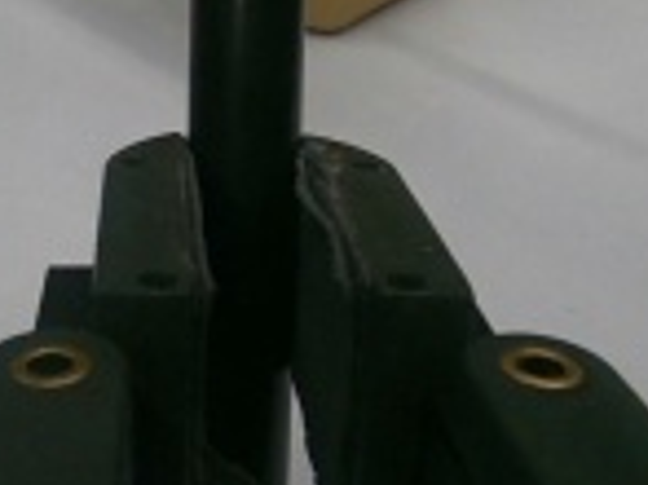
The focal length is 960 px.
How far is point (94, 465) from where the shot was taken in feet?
0.194

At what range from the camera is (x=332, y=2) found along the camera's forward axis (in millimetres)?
235

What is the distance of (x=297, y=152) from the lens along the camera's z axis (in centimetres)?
9.1

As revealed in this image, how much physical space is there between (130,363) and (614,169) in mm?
166

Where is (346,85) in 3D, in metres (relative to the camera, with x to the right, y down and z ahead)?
(0.004, -0.037, 0.230)

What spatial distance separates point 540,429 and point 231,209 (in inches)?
1.37

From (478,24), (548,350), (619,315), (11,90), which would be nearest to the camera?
(548,350)

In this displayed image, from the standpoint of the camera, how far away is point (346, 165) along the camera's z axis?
9.3 centimetres

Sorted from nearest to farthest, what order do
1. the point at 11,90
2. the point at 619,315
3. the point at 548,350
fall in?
the point at 548,350 < the point at 619,315 < the point at 11,90

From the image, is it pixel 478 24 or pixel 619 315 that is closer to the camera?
pixel 619 315

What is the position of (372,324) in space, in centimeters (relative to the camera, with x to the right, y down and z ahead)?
(0.3, 0.6, 7.5)

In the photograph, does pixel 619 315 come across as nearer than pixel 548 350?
No

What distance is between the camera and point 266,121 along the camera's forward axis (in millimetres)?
87

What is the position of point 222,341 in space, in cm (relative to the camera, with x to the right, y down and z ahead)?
(-1.0, 0.9, 9.1)

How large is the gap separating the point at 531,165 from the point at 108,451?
0.168 meters

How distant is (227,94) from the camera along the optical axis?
0.086 meters

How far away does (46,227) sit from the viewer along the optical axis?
18.5cm

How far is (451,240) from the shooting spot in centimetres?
19.6

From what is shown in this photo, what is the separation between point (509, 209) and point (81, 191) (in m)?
0.088

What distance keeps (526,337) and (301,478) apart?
0.248 ft

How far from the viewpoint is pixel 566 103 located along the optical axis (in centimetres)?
23.4

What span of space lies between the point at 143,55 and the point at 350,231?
0.162 meters
